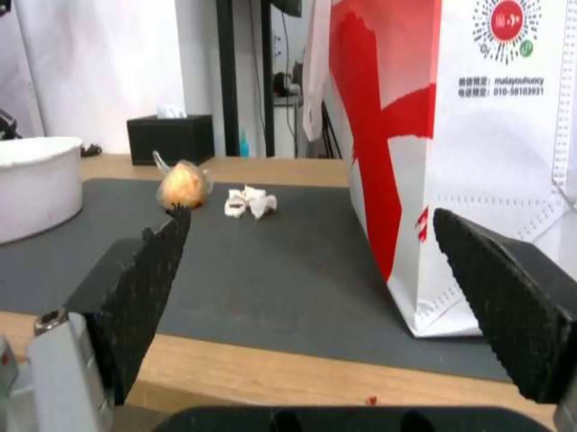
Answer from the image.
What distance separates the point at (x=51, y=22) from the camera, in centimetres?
95.1cm.
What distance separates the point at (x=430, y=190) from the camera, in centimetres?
23.9cm.
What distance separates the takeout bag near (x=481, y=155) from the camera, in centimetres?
23.1cm.
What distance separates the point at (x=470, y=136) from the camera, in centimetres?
22.9cm.
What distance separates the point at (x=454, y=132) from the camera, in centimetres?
23.0cm.
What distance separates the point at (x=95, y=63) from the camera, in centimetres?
95.2cm.
